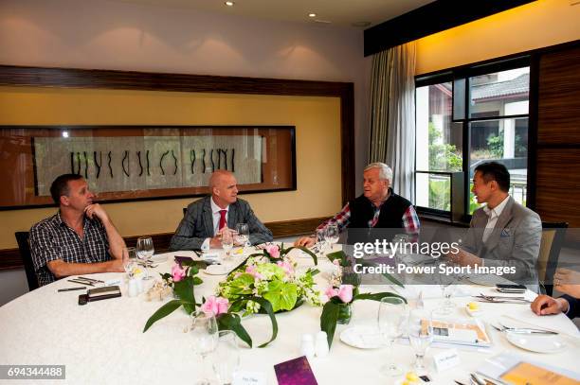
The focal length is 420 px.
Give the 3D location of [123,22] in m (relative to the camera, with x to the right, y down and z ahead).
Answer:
(-1.54, -1.58, 3.86)

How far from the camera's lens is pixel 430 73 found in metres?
4.34

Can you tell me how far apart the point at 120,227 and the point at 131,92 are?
1.29 metres

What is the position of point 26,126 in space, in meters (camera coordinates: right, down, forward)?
(-2.26, -0.57, 3.56)

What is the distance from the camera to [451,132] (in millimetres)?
4277

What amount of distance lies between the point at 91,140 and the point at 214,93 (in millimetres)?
1260

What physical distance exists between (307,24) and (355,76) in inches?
33.4

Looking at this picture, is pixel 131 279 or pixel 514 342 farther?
pixel 131 279

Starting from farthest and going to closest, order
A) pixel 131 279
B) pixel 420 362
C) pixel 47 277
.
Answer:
pixel 47 277
pixel 131 279
pixel 420 362

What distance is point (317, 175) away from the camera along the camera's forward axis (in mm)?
4883

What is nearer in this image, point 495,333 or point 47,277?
point 495,333

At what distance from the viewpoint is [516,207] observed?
8.28ft

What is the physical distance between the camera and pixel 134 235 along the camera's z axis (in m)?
4.02

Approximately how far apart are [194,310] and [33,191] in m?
2.77

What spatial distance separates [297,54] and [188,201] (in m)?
2.02

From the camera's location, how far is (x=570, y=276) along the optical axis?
1.87 m

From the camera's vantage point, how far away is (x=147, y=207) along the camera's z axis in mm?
4082

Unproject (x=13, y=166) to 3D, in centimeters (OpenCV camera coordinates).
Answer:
(-237, -23, 357)

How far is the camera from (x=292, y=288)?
167cm

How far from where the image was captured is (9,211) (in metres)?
3.59

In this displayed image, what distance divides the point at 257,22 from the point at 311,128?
4.19ft

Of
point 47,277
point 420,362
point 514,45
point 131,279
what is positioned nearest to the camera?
point 420,362
